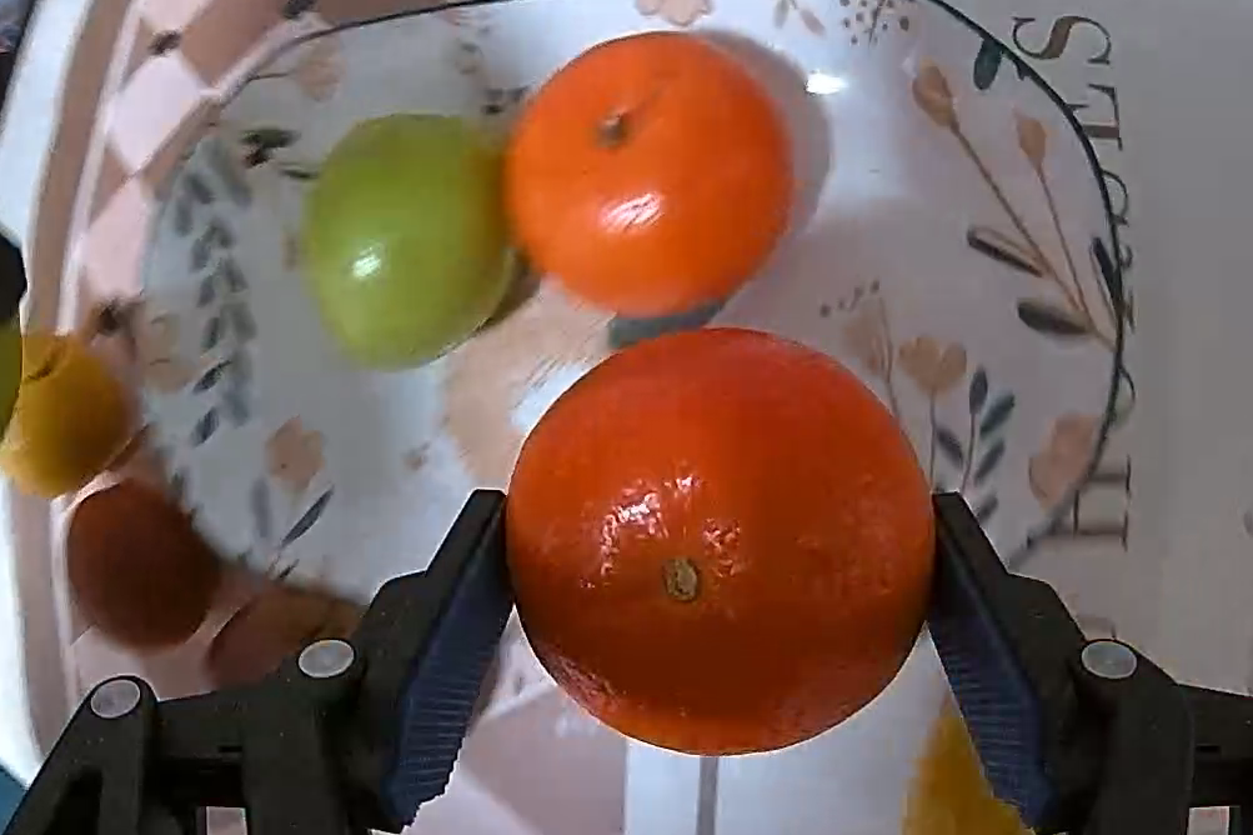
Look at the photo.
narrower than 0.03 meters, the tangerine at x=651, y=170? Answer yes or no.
No.

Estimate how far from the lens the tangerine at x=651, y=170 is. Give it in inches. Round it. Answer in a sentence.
From the lens, the tangerine at x=651, y=170 is about 6 inches away.

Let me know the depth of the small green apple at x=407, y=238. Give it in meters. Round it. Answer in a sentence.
Measured from the camera, the small green apple at x=407, y=238 is 0.15 meters away.

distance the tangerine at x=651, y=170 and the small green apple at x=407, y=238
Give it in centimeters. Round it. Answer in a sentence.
Going straight from the tangerine at x=651, y=170 to the small green apple at x=407, y=238 covers 6 centimeters.

